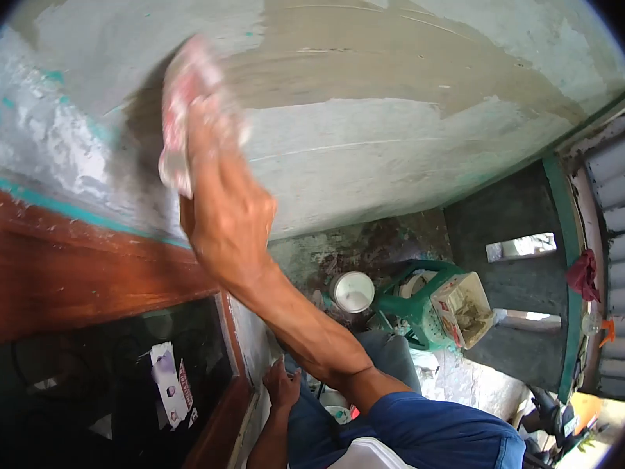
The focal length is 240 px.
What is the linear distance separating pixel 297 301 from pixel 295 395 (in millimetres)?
485

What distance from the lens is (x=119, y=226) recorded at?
22.3cm

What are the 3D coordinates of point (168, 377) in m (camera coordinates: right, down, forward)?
(-0.215, 0.215, 0.266)

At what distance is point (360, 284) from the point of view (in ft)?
3.42

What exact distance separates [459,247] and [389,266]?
0.48 metres

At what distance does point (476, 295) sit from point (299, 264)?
0.85 m

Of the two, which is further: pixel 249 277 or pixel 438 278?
pixel 438 278

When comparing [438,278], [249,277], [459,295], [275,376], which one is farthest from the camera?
[438,278]

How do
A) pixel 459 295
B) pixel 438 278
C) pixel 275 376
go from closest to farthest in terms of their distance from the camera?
pixel 275 376 → pixel 459 295 → pixel 438 278

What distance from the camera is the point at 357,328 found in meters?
1.20

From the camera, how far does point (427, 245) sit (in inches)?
52.22

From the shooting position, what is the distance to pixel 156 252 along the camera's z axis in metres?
0.31

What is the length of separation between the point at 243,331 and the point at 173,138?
68.6cm

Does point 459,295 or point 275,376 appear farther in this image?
point 459,295

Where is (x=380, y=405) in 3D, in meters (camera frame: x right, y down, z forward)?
(0.084, 0.204, 0.228)

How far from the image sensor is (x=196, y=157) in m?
0.15

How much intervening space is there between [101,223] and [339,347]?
0.33 meters

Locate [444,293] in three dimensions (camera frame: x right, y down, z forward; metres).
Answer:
(0.441, 0.194, 0.696)

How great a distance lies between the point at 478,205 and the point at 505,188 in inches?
8.00

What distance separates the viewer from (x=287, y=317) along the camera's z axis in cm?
25.3

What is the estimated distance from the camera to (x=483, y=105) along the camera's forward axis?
29.2 cm

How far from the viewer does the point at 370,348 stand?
783 millimetres
